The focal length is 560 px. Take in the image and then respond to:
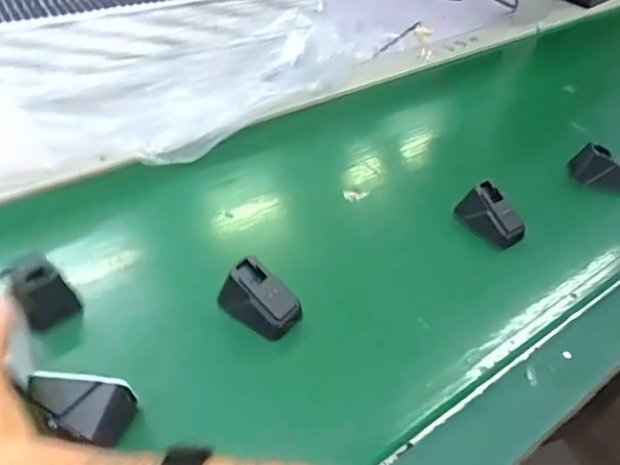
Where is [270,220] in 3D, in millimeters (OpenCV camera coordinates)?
(-88, -28, 1258)

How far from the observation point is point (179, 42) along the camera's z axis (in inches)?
26.36

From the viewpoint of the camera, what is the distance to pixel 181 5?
0.66 metres

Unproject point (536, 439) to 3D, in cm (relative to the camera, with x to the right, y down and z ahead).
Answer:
(16.9, 15.5, 42.0)

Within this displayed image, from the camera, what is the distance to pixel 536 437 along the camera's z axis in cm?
42.0

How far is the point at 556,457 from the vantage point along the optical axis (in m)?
1.13

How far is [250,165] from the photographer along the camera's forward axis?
3.772 feet

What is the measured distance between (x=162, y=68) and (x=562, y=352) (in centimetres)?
52.8

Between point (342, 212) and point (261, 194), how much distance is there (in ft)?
0.75

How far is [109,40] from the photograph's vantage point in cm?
62.5

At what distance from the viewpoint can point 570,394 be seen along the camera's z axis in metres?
0.46

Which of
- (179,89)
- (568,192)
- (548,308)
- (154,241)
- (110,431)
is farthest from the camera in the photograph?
(154,241)

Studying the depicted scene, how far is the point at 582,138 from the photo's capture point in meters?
0.91

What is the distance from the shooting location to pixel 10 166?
54.9 centimetres

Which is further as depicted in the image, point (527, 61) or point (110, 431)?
point (527, 61)

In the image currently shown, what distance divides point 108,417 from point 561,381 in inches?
13.85

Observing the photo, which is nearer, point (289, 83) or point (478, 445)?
point (478, 445)

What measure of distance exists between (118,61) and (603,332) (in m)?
0.58

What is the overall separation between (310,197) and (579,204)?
0.55m

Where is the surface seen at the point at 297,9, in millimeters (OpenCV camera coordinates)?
(-15, -275, 693)

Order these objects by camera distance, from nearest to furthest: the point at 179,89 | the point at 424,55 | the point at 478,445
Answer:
the point at 478,445
the point at 179,89
the point at 424,55

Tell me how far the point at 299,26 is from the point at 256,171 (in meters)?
0.51

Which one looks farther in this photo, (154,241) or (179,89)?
(154,241)
